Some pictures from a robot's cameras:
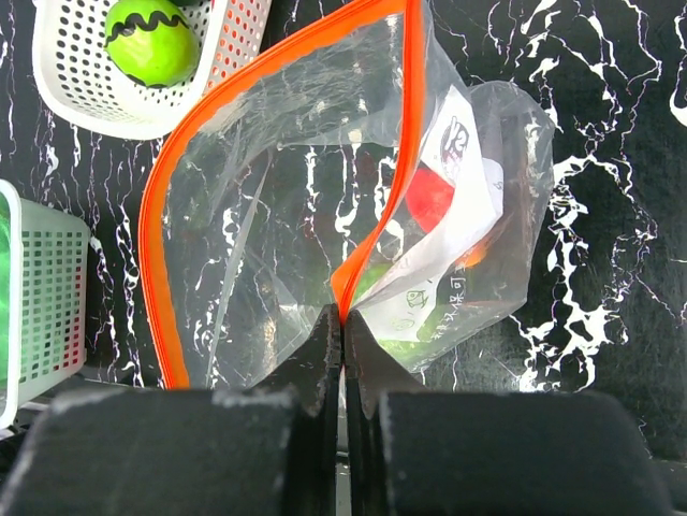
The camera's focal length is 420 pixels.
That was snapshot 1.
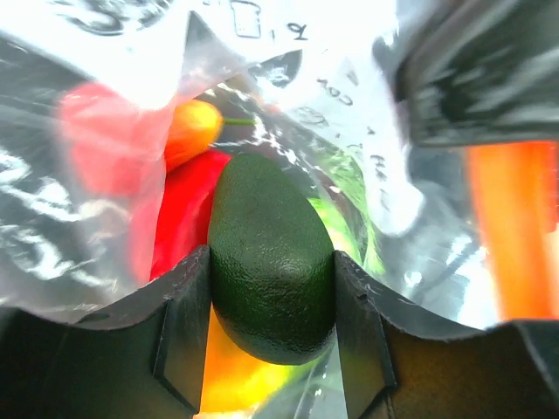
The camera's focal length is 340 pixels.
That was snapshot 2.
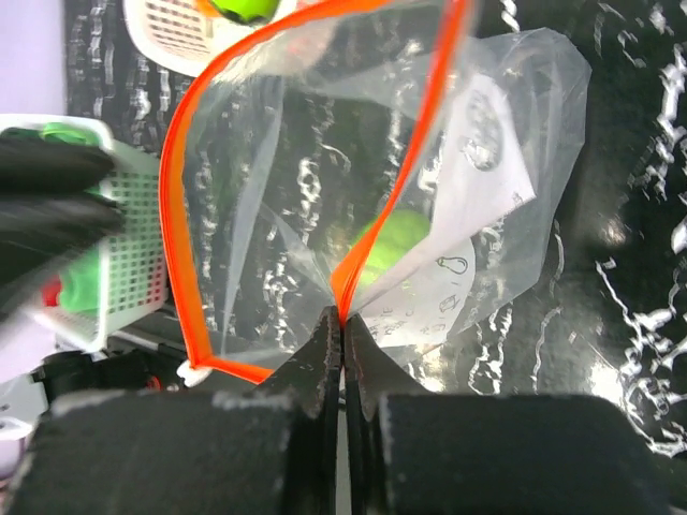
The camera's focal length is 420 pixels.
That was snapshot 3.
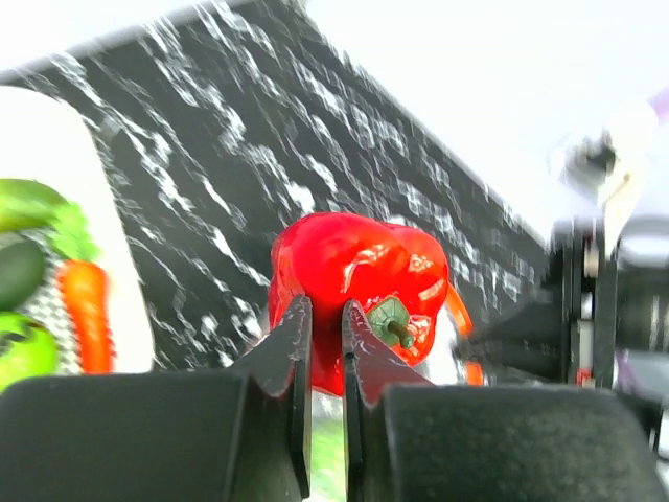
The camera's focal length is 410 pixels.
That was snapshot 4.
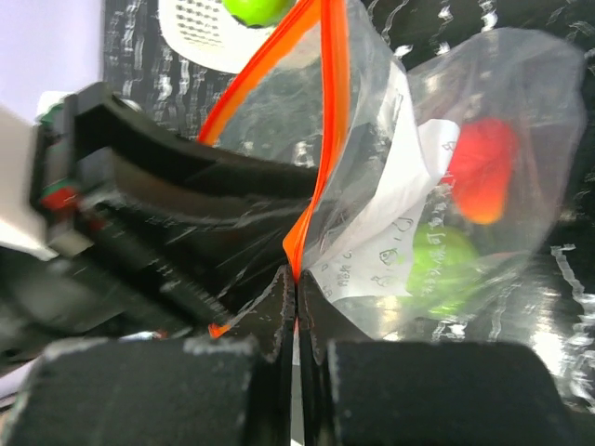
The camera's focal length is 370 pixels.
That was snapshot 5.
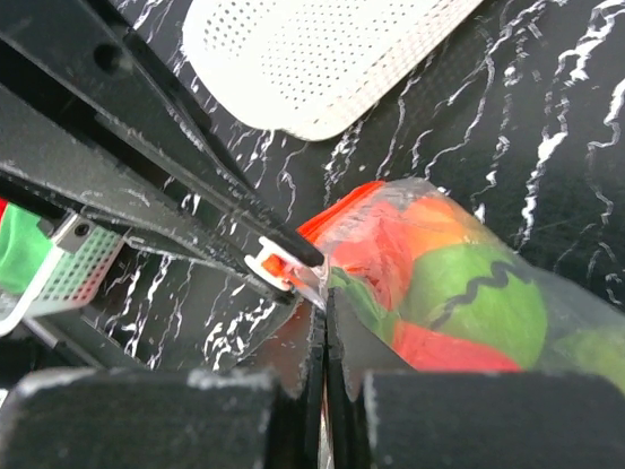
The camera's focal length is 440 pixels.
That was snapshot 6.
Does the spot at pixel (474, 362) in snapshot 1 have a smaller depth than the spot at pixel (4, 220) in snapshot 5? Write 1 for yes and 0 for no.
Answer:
0
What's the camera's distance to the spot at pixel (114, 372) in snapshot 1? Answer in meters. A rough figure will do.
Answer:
0.52
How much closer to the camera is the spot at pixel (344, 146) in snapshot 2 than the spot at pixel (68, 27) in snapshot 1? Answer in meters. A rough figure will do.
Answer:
0.13
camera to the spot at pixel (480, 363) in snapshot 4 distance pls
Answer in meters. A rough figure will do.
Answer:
0.30
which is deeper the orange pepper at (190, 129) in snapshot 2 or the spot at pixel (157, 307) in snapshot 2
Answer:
orange pepper at (190, 129) in snapshot 2
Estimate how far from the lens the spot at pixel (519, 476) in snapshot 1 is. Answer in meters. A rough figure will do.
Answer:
0.03
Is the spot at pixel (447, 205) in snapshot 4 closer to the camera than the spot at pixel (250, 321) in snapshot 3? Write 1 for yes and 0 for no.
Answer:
0
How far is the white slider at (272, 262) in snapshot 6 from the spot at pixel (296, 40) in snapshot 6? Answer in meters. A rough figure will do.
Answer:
0.46
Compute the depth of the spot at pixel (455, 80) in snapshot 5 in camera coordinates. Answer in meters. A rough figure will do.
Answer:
0.29
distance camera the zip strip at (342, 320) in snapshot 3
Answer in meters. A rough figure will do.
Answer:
0.13
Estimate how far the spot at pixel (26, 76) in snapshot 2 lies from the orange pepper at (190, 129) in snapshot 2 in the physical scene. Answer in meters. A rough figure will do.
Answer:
0.13
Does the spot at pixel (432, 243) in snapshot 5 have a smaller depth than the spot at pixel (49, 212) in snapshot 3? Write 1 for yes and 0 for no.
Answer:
0
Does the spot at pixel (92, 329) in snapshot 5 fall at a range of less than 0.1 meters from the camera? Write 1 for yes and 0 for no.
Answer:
0
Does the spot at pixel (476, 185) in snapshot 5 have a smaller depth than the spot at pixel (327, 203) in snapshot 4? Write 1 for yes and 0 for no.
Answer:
1
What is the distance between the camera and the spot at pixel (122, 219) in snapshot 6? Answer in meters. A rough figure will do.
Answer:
0.13
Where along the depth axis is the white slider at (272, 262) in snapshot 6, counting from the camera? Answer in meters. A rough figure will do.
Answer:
0.13
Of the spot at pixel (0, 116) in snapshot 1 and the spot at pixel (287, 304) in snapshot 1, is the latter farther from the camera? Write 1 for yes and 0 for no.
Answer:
0
